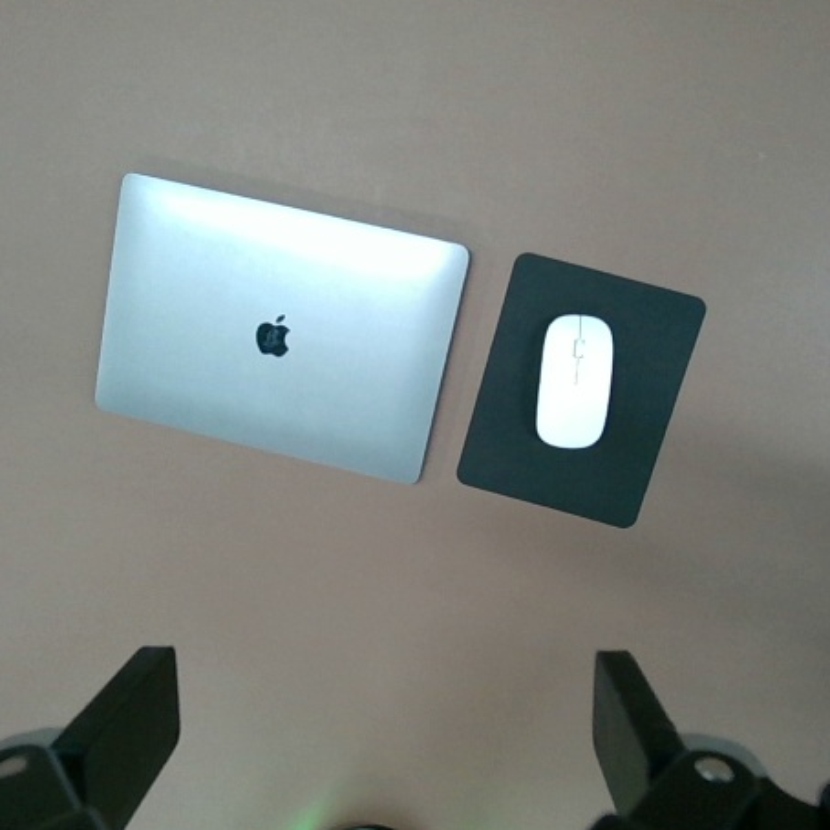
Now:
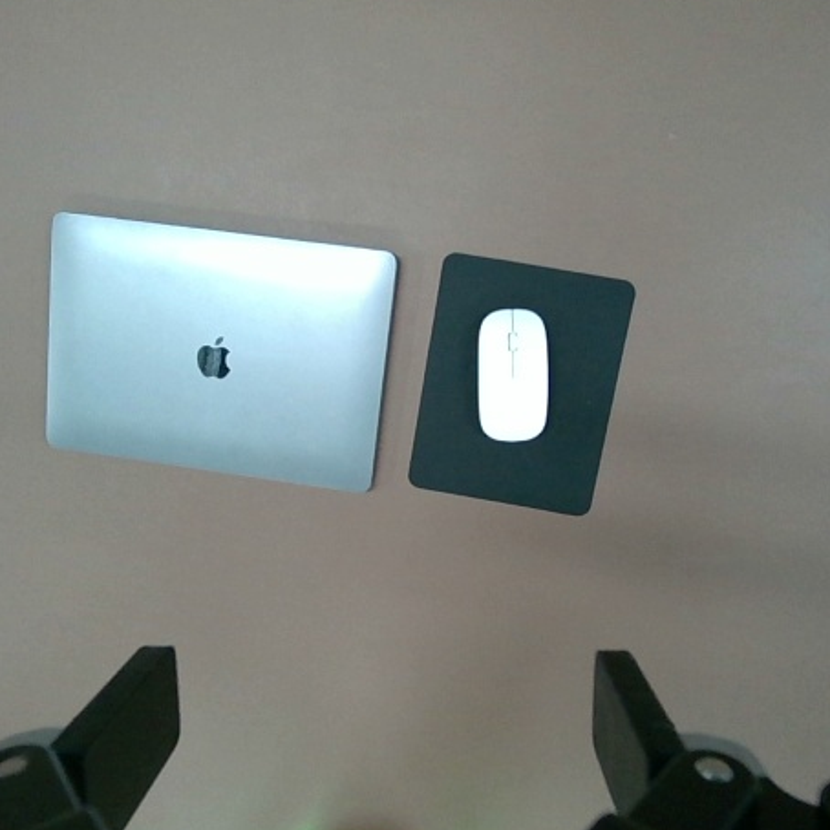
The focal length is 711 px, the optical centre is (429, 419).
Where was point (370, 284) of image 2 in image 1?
[439, 276]
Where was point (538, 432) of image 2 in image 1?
[593, 441]
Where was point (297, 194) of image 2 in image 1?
[373, 177]
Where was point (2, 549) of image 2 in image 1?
[39, 506]
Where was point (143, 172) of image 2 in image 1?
[219, 140]
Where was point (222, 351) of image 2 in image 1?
[282, 330]
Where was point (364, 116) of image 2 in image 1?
[451, 104]
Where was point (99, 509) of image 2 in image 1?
[141, 475]
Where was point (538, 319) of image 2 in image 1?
[606, 327]
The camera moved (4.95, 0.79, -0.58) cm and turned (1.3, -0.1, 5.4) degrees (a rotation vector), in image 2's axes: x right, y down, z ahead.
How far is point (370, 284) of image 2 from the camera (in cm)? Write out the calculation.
Match in image 1: (439, 276)
Lens distortion: small
Without the rotation = (439, 276) rotated by (-1.3, 0.1, -5.4) degrees = (428, 292)
Disparity in x = 428 - 370 = 58 px
Pixels from centre = 428 - 429 = -1 px
Depth = (focal length · move right - pixels from centre · move ahead) / disparity = (711 · 4.95 - (-1) · (-0.58)) / 58 = (3519.45 - 0.58) / 58 = 3518.87 / 58 = 60.7 cm
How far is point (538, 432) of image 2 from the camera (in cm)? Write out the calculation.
Match in image 1: (593, 441)
Lens distortion: small
Without the rotation = (593, 441) rotated by (-1.3, 0.1, -5.4) degrees = (597, 442)
Disparity in x = 597 - 538 = 59 px
Pixels from centre = 597 - 429 = 168 px
Depth = (focal length · move right - pixels from centre · move ahead) / disparity = (711 · 4.95 - 168 · (-0.58)) / 59 = (3519.45 - (-97.44)) / 59 = 3616.89 / 59 = 61.3 cm
